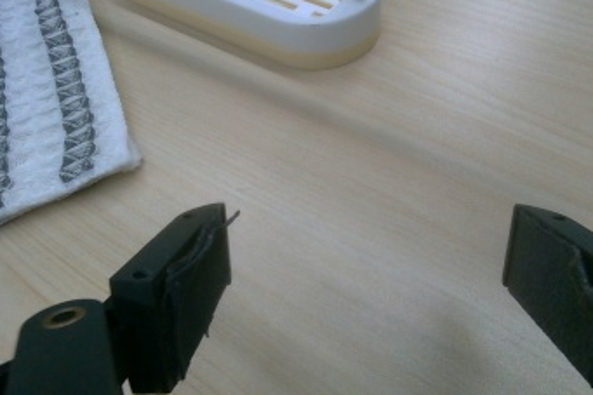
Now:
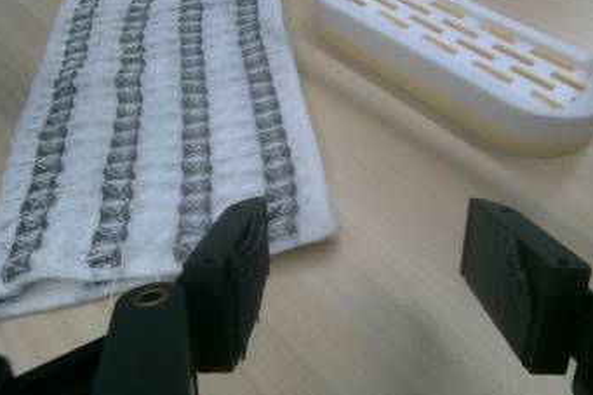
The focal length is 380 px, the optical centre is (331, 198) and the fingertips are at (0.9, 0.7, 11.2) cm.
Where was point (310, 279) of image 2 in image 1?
[114, 209]
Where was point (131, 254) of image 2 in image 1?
out of view
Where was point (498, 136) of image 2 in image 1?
[287, 56]
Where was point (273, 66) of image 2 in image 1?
[73, 29]
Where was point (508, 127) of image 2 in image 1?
[289, 44]
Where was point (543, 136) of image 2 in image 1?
[319, 46]
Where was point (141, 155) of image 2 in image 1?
out of view
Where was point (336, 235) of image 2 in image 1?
[136, 166]
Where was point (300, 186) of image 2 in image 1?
[98, 129]
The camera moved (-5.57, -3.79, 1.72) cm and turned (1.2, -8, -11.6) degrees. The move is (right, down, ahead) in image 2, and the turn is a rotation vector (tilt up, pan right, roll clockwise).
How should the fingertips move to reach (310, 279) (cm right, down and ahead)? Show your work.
Match in image 1: (114, 209)
Lens distortion: small
Corrected for the turn = (114, 209) rotated by (-1.2, 8, 11.6) degrees = (181, 180)
Disparity in x = 181 - 310 = -129 px
Pixels from centre = 181 - 331 = -150 px
Depth = (focal length * move right - pixels from centre * move ahead) / disparity = (380 * (-5.57) - (-150) * 1.72) / (-129) = (-2116.6 - (-258)) / (-129) = -1858.6 / (-129) = 14.4 cm
Right of the camera = (x - centre x) * depth / focal length = (310 - 331) * 14.4 / 380 = -0.8 cm
Down from the camera = (y - centre y) * depth / focal length = (279 - 198) * 14.4 / 380 = 3.1 cm
From the fingertips = (right, down, depth) - fingertips = (-0.8, 3.1, 14.4) - (0.9, 0.7, 11.2) = (-1.7, 2.4, 3.2) cm
Between the fingers? no
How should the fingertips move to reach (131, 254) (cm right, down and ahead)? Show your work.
Match in image 1: out of view, so can't triangulate
Depth ≈ 14.5 cm
Right of the camera = (x - centre x) * depth / focal length = (131 - 331) * 14.5 / 380 = -7.6 cm
Down from the camera = (y - centre y) * depth / focal length = (254 - 198) * 14.5 / 380 = 2.1 cm
From the fingertips = (right, down, depth) - fingertips = (-7.6, 2.1, 14.5) - (0.9, 0.7, 11.2) = (-8.5, 1.4, 3.3) cm
Between the fingers? no
